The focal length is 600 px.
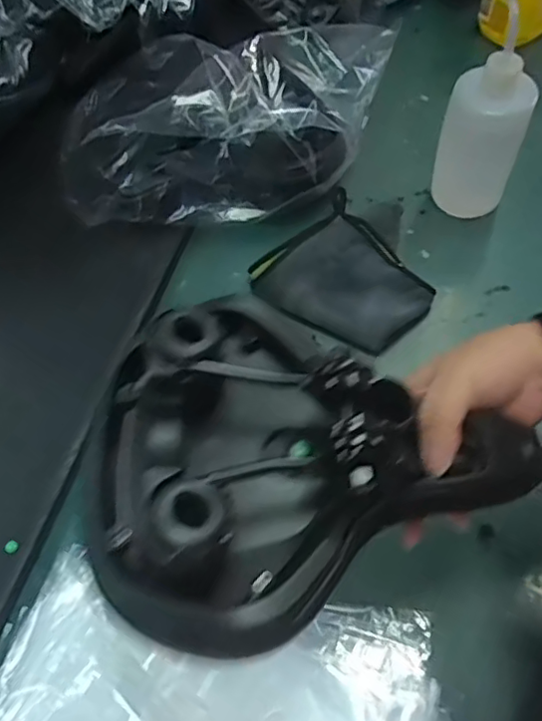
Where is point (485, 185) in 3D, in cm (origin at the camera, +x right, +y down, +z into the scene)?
(22.1, -18.0, 62.2)

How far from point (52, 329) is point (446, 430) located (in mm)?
460

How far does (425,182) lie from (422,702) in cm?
52.4

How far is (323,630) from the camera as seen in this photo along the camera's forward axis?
475 millimetres

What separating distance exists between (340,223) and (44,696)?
0.480 m

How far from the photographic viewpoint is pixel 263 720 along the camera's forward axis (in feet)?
1.475

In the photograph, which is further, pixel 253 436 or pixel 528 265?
pixel 528 265

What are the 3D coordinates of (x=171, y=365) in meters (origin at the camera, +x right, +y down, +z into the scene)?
(-0.048, 0.003, 0.293)

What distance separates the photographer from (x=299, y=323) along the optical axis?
2.021ft

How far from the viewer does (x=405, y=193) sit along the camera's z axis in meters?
0.683

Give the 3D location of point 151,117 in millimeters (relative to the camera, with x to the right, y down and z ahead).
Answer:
(-117, -240, 594)

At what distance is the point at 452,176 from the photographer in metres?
0.631

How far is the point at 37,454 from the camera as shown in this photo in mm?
596

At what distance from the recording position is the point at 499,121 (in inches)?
21.88

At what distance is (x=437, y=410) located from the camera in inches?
13.45

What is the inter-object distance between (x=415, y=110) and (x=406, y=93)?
2.4cm

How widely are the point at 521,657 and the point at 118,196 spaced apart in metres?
0.561

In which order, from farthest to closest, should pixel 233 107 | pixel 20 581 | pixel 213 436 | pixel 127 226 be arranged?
pixel 127 226 > pixel 233 107 > pixel 20 581 > pixel 213 436

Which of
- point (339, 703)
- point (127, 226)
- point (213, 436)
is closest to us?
point (213, 436)

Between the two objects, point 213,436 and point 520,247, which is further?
point 520,247

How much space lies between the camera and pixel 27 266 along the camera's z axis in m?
0.654

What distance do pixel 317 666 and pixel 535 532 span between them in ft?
0.694

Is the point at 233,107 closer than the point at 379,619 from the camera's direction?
No
